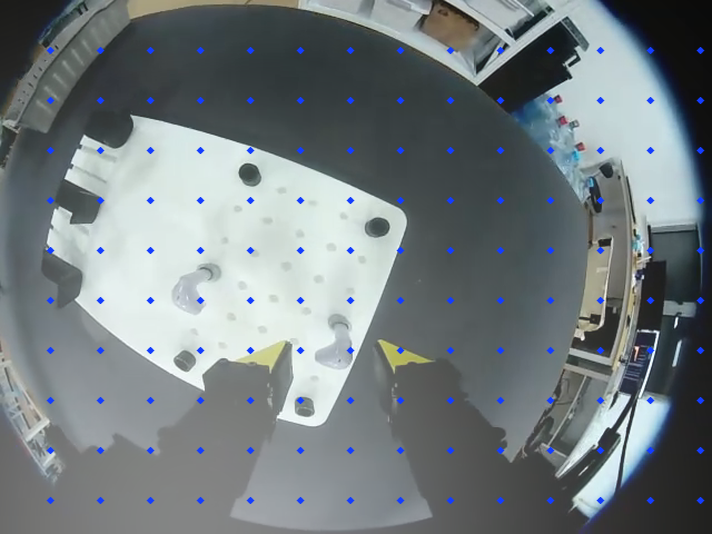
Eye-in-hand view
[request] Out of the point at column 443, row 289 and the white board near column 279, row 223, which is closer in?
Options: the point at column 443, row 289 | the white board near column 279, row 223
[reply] the white board near column 279, row 223
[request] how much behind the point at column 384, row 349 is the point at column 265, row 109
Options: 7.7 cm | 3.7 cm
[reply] 3.7 cm
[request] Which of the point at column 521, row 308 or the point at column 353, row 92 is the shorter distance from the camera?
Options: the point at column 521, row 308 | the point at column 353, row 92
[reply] the point at column 353, row 92
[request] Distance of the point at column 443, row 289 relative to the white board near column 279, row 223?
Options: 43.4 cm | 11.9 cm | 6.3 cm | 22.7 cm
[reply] 11.9 cm
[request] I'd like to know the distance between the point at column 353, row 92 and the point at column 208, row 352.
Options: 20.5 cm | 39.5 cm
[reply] 20.5 cm
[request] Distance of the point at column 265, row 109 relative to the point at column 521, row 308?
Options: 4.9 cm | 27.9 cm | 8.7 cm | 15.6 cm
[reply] 27.9 cm
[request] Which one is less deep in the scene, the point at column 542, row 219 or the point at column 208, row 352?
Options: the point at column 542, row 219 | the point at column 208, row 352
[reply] the point at column 208, row 352
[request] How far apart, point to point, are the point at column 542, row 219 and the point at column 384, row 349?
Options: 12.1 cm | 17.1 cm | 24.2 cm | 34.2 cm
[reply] 24.2 cm
